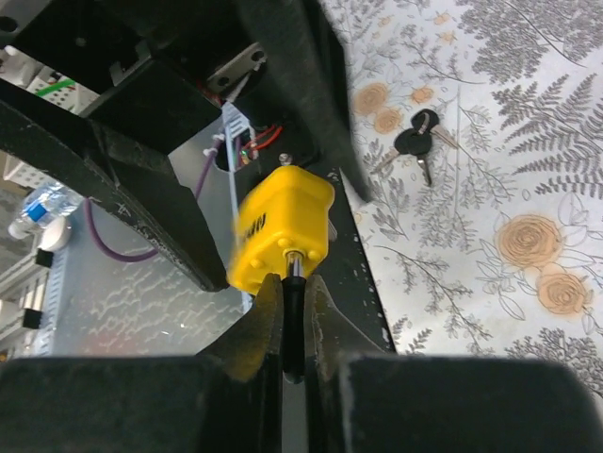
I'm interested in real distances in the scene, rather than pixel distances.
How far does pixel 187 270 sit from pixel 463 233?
218mm

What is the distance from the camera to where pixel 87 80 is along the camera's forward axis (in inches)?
6.31

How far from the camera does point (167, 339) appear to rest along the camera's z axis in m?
0.434

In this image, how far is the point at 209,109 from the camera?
19.1 cm

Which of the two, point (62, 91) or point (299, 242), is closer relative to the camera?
point (299, 242)

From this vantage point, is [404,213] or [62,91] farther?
[62,91]

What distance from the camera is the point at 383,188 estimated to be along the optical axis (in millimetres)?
365

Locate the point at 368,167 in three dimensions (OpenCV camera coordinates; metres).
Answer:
(0.063, -0.055, 0.384)

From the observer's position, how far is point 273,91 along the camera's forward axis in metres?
0.436

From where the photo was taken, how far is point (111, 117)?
17.0cm

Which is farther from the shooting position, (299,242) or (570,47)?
(570,47)

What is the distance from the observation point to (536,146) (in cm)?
30.6

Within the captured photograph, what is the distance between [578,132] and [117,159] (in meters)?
0.306

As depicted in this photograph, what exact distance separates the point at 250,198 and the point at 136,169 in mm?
50

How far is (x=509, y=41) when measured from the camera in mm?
357

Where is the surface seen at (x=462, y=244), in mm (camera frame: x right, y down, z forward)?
(120, 14, 305)

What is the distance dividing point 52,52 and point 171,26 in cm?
4.5

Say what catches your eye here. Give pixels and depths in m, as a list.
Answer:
- yellow padlock (281,231): 0.145 m
